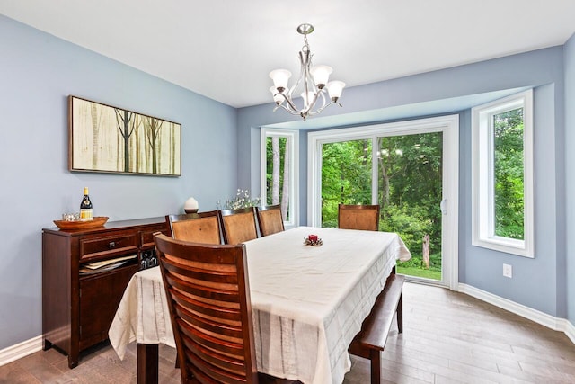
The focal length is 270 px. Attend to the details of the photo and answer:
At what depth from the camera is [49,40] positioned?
2.20 meters

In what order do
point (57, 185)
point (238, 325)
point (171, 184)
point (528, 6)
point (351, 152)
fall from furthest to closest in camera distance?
point (351, 152), point (171, 184), point (57, 185), point (528, 6), point (238, 325)

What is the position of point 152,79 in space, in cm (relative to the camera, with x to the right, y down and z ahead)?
(-149, -123, 302)

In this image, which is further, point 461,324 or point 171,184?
point 171,184

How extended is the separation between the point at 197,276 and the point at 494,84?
3146mm

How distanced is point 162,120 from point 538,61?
12.2 ft

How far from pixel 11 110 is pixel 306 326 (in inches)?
101

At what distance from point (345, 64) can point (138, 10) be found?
182 centimetres

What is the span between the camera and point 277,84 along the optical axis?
1975mm

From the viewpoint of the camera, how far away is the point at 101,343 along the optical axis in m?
2.22

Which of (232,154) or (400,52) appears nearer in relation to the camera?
(400,52)

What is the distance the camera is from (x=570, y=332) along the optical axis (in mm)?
2295

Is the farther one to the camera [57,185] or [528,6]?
[57,185]

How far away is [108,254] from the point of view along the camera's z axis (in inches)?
84.5

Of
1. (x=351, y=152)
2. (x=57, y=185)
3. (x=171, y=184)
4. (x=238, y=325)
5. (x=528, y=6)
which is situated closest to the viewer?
(x=238, y=325)

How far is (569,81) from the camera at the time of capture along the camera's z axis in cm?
231

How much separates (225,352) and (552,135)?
10.4 ft

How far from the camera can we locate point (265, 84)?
3.30 meters

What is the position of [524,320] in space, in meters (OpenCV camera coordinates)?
(2.24, 1.22, 2.60)

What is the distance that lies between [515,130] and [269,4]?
9.26 feet

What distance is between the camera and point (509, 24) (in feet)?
6.92

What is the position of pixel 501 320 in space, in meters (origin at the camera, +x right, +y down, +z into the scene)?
(2.03, 1.22, 2.60)

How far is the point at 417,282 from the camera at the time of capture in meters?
3.69
